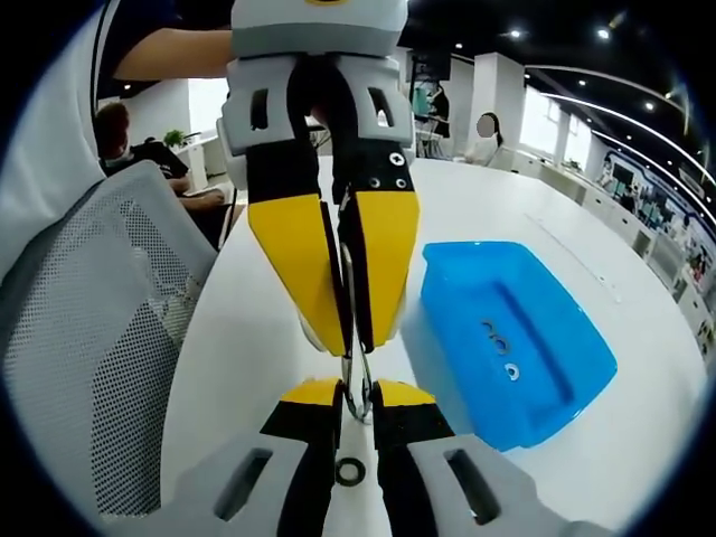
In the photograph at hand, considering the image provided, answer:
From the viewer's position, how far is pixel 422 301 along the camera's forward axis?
211 millimetres

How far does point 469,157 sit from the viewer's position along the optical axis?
183.4cm

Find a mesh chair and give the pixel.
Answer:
[102, 337]

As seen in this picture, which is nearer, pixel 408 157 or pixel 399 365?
pixel 408 157

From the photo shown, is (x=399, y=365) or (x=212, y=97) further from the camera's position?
(x=212, y=97)

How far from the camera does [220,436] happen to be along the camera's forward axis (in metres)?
0.107

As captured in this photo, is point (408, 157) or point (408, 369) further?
point (408, 369)

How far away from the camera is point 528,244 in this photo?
31.9 cm

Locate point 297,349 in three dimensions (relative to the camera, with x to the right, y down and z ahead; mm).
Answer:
(-48, 58, 170)

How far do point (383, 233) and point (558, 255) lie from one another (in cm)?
40.7

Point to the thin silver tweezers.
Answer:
(366, 384)

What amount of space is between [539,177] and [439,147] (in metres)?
1.442

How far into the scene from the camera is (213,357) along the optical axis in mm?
154

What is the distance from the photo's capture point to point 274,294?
0.214 m

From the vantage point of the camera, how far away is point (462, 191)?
1.601 feet

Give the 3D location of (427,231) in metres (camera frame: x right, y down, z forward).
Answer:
(0.096, -0.061, 0.323)

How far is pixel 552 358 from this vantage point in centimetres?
15.2

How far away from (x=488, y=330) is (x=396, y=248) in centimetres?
16.3

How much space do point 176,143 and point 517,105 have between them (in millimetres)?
5603
